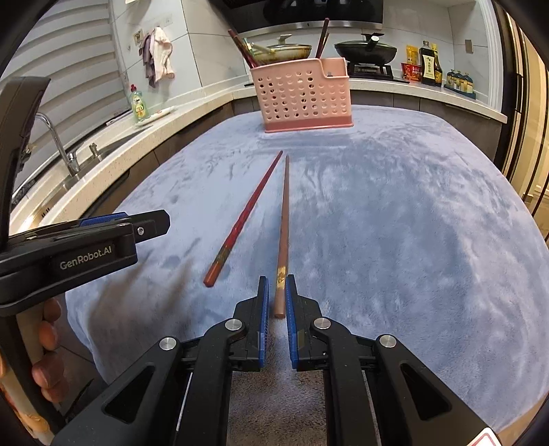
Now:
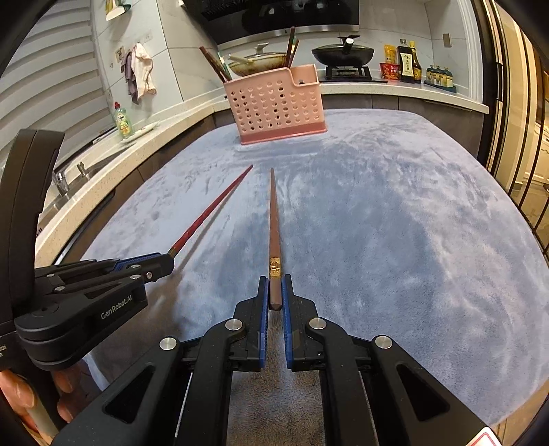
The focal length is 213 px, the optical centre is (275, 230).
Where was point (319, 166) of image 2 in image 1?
[349, 160]
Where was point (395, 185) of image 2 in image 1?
[426, 186]
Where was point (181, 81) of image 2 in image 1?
[201, 66]
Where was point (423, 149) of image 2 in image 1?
[448, 152]
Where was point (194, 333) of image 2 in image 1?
hidden
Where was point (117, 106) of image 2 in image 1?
[134, 89]
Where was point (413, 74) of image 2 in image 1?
[435, 77]
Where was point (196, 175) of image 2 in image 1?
[218, 160]
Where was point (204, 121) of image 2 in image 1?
[223, 107]
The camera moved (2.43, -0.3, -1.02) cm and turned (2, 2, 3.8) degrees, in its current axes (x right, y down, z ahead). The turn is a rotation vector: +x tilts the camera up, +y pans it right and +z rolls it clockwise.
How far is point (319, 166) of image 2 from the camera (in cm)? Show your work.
Match in image 1: (349, 160)
Lens distortion: too large to triangulate
Depth by eye ≈ 28.5 cm
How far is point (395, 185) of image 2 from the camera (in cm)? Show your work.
Match in image 1: (426, 186)
Lens distortion: too large to triangulate
Depth by eye ≈ 21.8 cm
